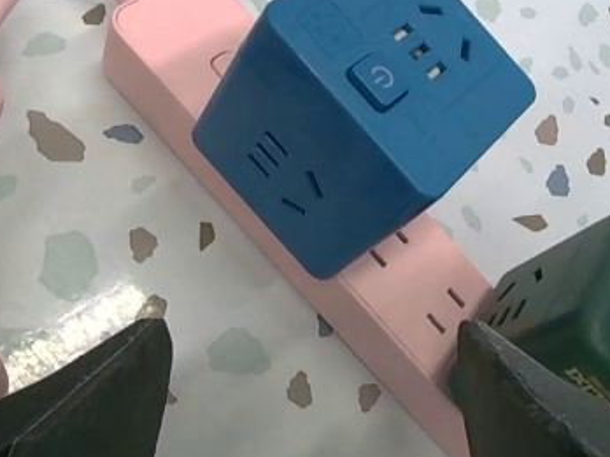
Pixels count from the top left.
If pixels are streamed from the bottom row upward, does the plug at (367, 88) arrive after the pink power strip?
(1) no
(2) yes
-> (2) yes
If the frame stays fixed, which way must the picture move to put the pink power strip in the centre, right or left?
(1) right
(2) left
-> (2) left
